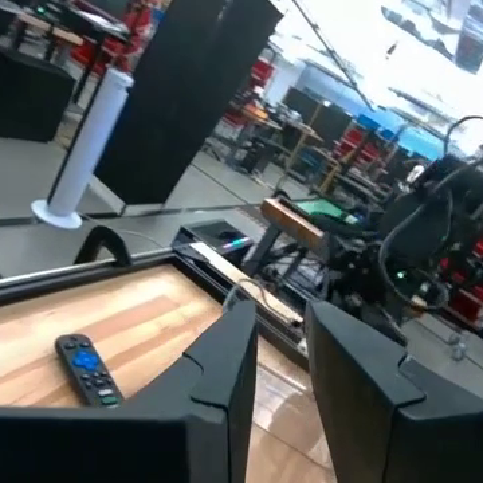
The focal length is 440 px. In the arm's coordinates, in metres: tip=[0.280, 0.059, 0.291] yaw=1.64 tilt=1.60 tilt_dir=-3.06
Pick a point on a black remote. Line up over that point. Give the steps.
Black remote: at (87, 370)
Where the gripper would land: below the image
Gap right in the image: about -0.051 m
Gap up in the image: about 0.297 m
Image right, in the arm's axes = (cos(yaw), sin(yaw)) = (cos(1.64), sin(1.64)) = (-0.069, 0.998)
Image up, in the arm's axes = (-sin(yaw), cos(yaw)) = (-0.998, -0.069)
Move = gap right * image right + gap up * image up = -0.051 * (-0.069, 0.998) + 0.297 * (-0.998, -0.069) = (-0.293, -0.071) m
New position = tip + move = (0.280, 0.059) + (-0.293, -0.071) = (-0.013, -0.012) m
Distance to move = sqrt((-0.293)^2 + (-0.071)^2) = 0.301 m
Already lined up (within 0.02 m)? 0.301 >= 0.02, so no
